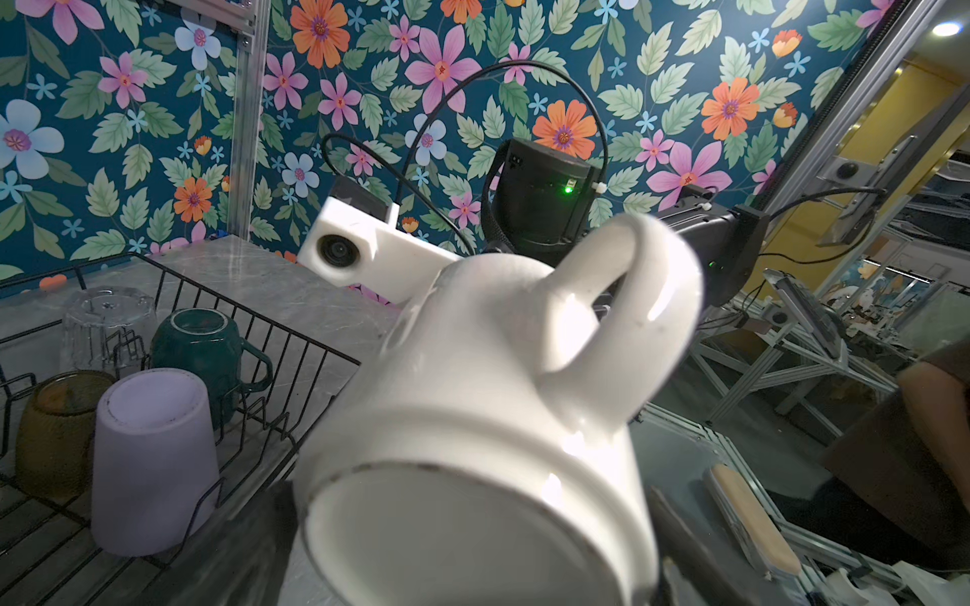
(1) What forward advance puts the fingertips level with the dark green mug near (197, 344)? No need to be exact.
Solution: around 22 centimeters
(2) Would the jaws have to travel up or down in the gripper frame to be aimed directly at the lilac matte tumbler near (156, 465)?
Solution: down
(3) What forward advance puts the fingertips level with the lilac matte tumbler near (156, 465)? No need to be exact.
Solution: around 11 centimeters
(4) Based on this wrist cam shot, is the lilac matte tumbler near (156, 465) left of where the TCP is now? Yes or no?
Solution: yes
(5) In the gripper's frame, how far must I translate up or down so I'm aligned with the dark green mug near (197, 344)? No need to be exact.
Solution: down by 9 centimeters
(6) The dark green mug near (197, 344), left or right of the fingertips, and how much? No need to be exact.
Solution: left by 26 centimeters
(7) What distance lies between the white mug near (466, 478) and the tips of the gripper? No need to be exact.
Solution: around 4 centimeters
